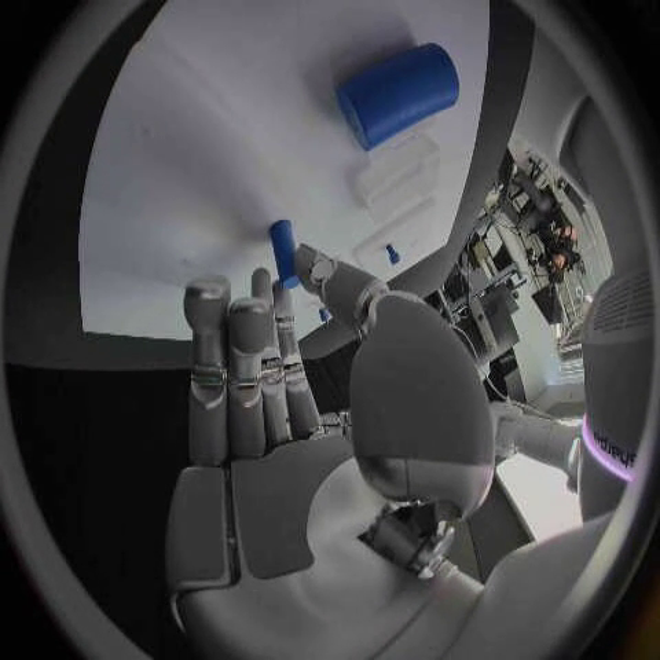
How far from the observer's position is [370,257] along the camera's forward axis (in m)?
0.234

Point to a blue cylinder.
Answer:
(399, 92)

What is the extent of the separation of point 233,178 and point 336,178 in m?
0.074

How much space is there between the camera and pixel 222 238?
0.116 m

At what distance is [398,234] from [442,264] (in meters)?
0.287

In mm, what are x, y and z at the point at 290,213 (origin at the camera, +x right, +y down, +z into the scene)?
(-26, -72, 131)

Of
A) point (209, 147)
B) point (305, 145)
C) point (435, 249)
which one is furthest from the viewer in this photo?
point (435, 249)

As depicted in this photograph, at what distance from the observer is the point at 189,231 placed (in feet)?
0.315

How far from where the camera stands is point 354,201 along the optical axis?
0.147 meters

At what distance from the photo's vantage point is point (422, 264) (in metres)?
0.351

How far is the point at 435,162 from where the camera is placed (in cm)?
12.7

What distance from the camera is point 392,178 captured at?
0.133 metres

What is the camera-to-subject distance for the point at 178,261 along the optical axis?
0.109 metres

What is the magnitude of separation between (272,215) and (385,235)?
13.5cm

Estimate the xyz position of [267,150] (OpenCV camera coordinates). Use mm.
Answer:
(-33, -82, 84)

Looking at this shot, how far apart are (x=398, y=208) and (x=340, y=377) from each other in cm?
199.1

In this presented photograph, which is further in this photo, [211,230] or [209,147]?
[211,230]

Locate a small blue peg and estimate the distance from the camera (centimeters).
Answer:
(282, 250), 12.0 centimeters
